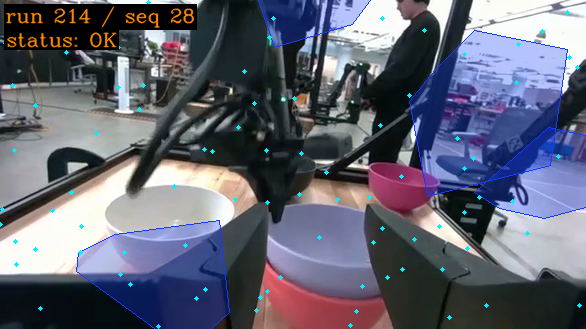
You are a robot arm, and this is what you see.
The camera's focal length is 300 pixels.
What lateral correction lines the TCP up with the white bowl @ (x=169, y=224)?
left 7.9 inches
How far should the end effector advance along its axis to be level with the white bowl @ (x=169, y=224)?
11.6 inches
